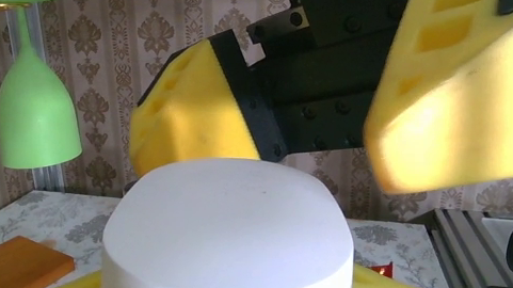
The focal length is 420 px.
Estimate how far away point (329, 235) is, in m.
0.061
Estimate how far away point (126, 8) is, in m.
0.724
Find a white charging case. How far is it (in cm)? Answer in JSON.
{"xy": [229, 253], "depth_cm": 5.6}
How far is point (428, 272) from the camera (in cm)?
51.3
